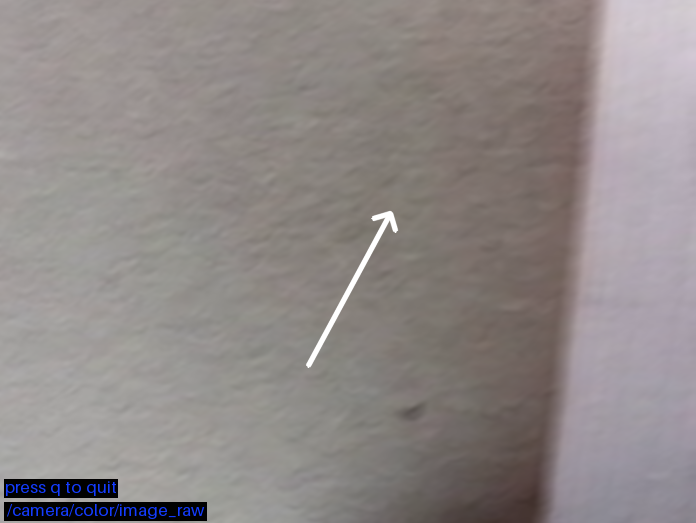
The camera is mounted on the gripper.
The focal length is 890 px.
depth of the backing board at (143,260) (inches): 4.9
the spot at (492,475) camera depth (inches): 3.9
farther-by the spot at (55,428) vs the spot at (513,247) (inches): 1.2
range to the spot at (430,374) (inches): 4.1
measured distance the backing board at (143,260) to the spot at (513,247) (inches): 2.1
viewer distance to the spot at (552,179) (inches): 3.8
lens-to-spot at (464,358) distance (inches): 4.0
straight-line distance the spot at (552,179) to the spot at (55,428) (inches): 3.3
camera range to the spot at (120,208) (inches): 5.0
